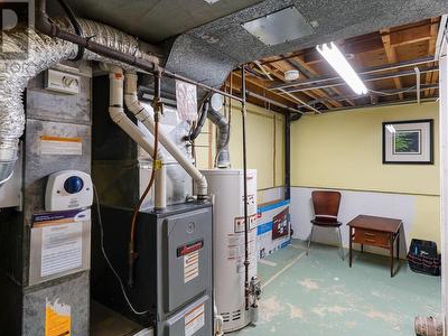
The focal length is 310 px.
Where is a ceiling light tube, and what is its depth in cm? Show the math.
Position in the image: (342, 67)
Edges: (323, 44), (365, 93)
Apparent size = sqrt((365 - 323)**2 + (93 - 44)**2) = 65 px
Real size ~ 75.0 cm
Distance = focal length * real size / apparent size = 310 * 75.0 / 65 = 357.7 cm
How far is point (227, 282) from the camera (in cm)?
370.7
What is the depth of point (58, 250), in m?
2.092
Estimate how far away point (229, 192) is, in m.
3.680
